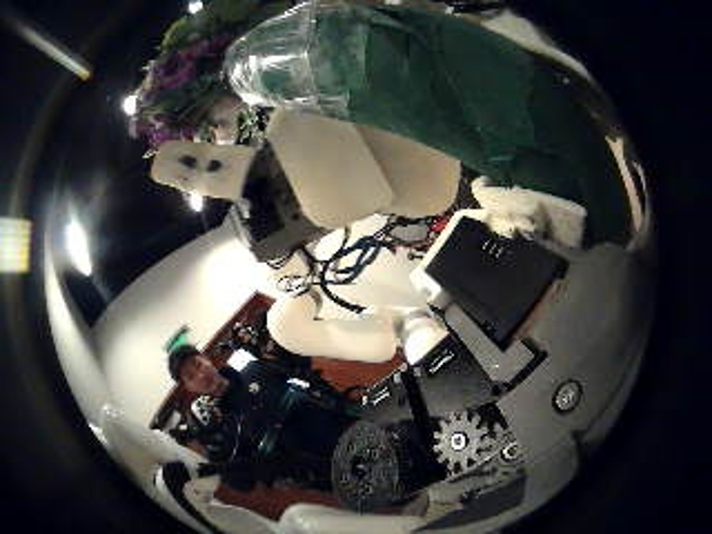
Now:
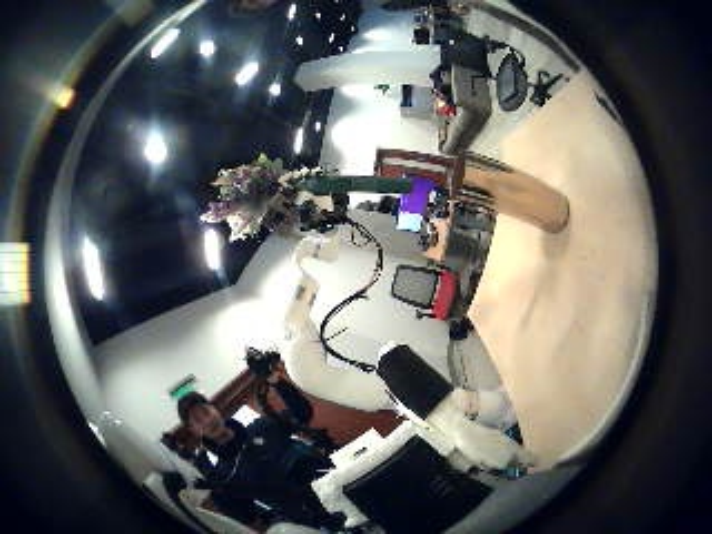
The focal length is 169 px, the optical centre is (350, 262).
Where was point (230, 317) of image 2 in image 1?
[215, 261]
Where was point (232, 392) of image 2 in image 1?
[224, 337]
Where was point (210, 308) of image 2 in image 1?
[194, 254]
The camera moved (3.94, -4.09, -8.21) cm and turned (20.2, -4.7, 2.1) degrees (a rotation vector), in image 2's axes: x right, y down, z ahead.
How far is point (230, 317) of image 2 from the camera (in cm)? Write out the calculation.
In image 1: (215, 261)
Lens distortion: too large to triangulate
Depth by eye ≈ 198.7 cm
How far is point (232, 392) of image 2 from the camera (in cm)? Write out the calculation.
In image 1: (224, 337)
Lens distortion: too large to triangulate
Depth by eye ≈ 109.6 cm
